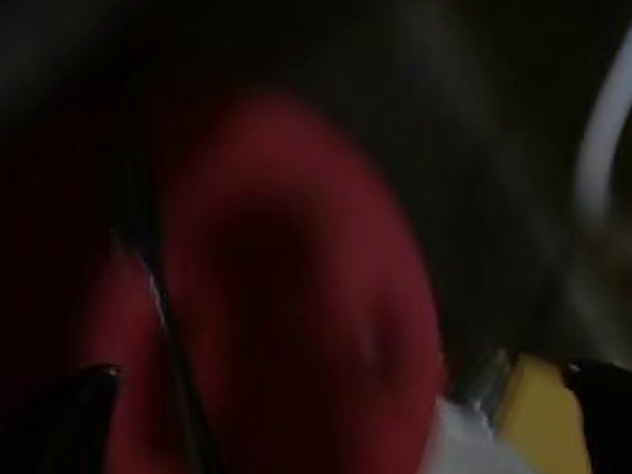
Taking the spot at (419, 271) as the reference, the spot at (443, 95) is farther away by 9.3 cm.
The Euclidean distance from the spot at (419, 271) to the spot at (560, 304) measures 16.3 cm.
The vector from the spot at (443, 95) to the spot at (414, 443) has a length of 19.2 cm.
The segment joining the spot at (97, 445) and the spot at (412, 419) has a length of 19.0 cm.
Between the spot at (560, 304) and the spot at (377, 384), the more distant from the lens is the spot at (560, 304).
